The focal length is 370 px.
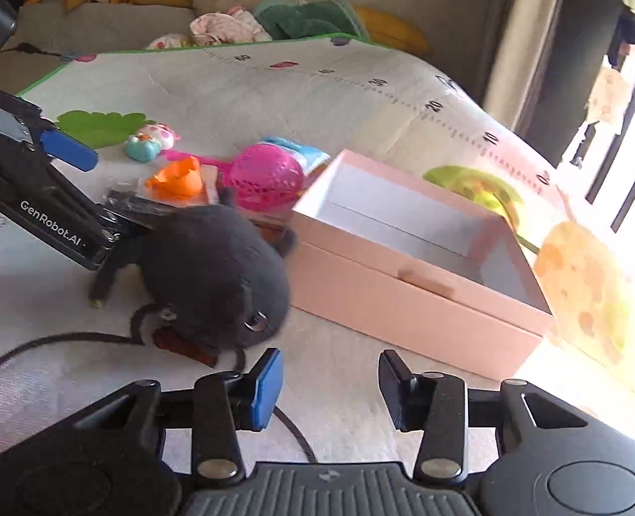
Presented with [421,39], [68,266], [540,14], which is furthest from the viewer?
[421,39]

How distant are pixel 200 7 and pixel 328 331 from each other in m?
1.28

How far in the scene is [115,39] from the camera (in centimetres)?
119.4

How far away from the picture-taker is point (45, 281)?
20.1 centimetres

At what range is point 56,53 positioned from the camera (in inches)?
48.76

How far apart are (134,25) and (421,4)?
1.08m

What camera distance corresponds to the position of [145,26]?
3.788ft

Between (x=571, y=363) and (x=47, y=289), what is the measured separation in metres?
0.48

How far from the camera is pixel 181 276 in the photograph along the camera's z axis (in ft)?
0.60

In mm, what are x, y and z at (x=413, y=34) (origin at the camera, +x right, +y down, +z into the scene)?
(287, -684, 988)

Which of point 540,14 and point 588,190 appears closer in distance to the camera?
point 540,14

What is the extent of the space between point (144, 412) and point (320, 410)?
14.1 cm

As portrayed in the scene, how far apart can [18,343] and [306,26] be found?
1050mm

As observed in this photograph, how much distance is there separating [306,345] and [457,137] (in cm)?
40.8

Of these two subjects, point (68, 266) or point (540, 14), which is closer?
point (68, 266)

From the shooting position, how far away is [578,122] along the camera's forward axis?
0.88 metres

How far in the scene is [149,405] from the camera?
7.5 centimetres

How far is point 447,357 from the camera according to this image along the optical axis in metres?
0.26

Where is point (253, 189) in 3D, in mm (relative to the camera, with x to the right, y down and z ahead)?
(-60, -65, 351)

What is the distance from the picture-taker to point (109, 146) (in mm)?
405

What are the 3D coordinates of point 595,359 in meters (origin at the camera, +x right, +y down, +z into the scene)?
(0.334, 0.121, 0.355)

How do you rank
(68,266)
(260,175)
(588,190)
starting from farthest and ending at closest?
(588,190)
(260,175)
(68,266)

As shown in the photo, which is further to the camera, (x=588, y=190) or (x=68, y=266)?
(x=588, y=190)
